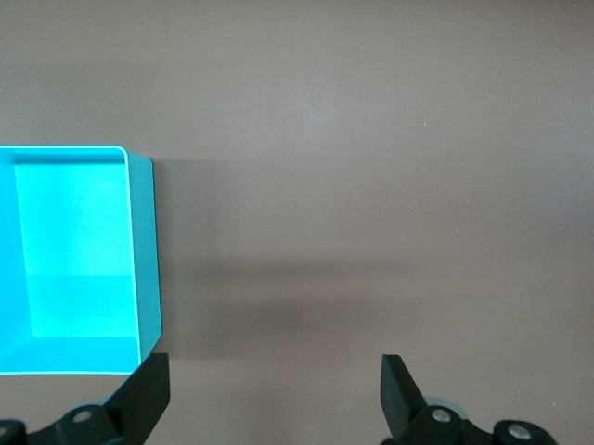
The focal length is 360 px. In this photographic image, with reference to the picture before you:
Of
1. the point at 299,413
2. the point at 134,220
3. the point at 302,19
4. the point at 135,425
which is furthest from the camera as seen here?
the point at 299,413

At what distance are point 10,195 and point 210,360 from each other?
41.0cm

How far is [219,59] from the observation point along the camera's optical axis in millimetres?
541

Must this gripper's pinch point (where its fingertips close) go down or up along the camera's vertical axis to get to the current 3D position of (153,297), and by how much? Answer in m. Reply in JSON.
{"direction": "down", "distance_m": 0.048}

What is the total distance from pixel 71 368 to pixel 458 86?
708 millimetres

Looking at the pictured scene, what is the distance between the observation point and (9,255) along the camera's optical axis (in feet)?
1.81

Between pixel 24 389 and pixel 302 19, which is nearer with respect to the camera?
pixel 302 19

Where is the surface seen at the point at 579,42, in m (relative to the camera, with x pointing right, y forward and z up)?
(0.420, 0.537, 0.277)

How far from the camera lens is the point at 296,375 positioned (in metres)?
0.62

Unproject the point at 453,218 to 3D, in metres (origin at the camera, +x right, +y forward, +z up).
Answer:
(0.247, 0.577, 0.013)

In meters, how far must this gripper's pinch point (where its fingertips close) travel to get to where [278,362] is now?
0.48

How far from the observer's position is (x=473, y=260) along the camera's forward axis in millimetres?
587

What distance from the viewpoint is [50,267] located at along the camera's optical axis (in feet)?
1.92

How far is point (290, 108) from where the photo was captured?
55.2 centimetres

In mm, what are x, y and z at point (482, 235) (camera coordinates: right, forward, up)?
(296, 580, -14)

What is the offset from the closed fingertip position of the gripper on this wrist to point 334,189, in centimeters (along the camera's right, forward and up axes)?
(6.5, 40.6, 12.1)

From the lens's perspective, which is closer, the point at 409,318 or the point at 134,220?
the point at 134,220

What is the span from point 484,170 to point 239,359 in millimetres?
508

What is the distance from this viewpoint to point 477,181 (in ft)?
1.86

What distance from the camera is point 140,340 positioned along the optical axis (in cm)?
50.0

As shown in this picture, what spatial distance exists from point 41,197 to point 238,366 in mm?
421

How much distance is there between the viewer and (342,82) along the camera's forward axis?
21.49 inches

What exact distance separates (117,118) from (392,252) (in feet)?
1.58

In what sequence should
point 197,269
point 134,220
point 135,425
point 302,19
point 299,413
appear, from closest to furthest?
1. point 135,425
2. point 134,220
3. point 302,19
4. point 197,269
5. point 299,413

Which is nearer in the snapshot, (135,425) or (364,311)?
(135,425)

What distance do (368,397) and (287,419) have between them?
0.15 m

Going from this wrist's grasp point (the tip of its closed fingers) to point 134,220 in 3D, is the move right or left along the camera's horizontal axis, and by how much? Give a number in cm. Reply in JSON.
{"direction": "left", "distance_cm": 21.4}
